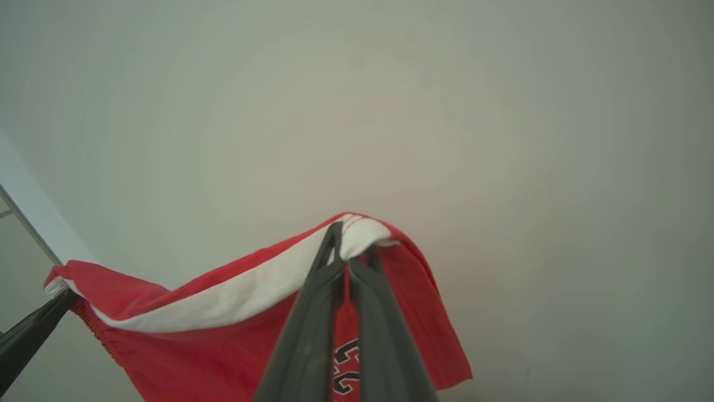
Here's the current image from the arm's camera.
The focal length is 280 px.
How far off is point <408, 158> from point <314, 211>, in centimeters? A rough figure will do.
10 cm
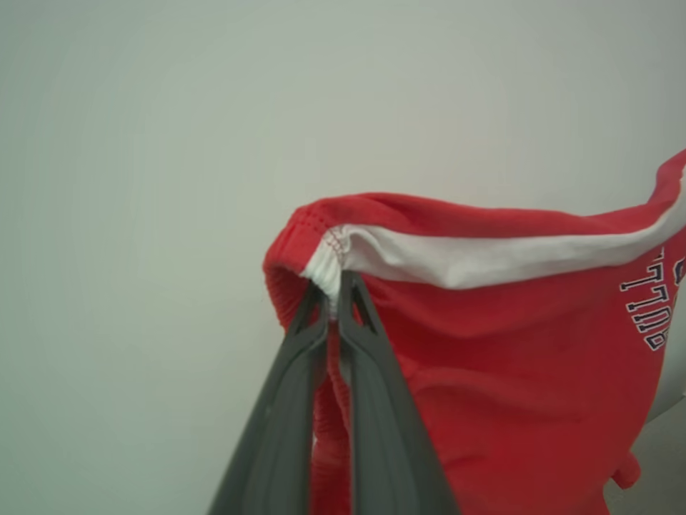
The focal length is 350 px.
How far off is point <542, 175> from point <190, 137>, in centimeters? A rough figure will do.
33 cm
